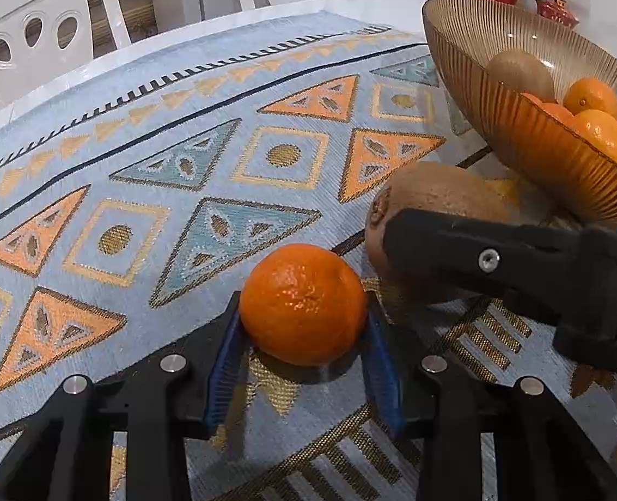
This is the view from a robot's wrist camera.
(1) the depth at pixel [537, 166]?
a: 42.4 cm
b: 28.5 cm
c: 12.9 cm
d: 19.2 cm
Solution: c: 12.9 cm
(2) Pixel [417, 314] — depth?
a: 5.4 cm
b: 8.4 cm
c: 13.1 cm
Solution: c: 13.1 cm
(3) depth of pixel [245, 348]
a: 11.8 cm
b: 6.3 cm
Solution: a: 11.8 cm
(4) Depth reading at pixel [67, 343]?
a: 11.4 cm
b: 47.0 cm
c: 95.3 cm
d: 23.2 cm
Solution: a: 11.4 cm
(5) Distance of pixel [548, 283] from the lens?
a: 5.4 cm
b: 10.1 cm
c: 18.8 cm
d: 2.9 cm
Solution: a: 5.4 cm
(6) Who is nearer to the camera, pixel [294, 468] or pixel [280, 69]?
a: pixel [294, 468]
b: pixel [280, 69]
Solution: a: pixel [294, 468]
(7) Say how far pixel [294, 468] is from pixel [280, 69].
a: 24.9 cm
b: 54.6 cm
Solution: a: 24.9 cm
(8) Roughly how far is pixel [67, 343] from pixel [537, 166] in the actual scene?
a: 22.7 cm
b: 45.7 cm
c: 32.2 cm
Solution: a: 22.7 cm
